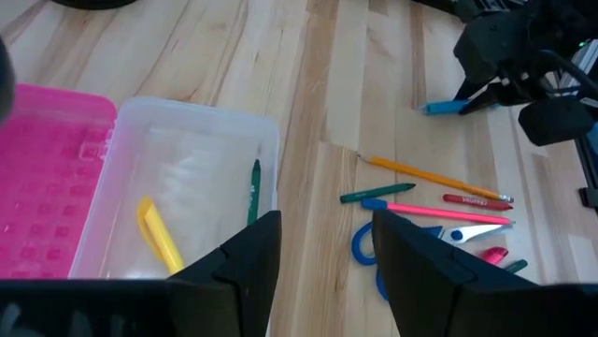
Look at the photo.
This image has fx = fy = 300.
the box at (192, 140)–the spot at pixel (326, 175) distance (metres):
0.134
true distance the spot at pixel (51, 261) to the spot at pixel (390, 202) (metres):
0.285
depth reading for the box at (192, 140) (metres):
0.282
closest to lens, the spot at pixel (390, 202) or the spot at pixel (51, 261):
spot at pixel (51, 261)
